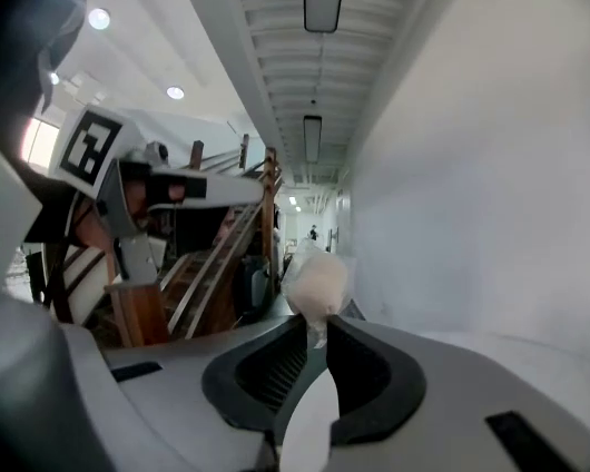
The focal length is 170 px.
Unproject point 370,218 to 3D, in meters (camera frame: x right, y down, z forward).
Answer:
(0.764, -0.180, 1.600)

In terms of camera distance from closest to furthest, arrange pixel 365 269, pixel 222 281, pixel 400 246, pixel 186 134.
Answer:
1. pixel 400 246
2. pixel 222 281
3. pixel 365 269
4. pixel 186 134

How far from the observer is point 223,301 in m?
1.49

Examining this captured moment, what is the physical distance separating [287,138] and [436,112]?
95.07 inches

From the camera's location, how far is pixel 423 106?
60.2cm

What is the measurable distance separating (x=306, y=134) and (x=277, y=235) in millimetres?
1777

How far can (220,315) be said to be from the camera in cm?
142.5

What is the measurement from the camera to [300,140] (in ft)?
8.58

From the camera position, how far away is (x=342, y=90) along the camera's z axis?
1.43 m

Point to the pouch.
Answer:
[315, 281]

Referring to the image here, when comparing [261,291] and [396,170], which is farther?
[261,291]

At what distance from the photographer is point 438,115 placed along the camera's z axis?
514mm

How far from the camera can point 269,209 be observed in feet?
8.43

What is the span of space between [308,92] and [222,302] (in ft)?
7.62

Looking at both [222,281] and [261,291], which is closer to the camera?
[222,281]

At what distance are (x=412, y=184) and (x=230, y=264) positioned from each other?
1.70 metres

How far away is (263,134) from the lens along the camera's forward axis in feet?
7.00

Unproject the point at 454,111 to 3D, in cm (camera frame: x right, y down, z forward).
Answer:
(63.5, -52.9, 40.9)
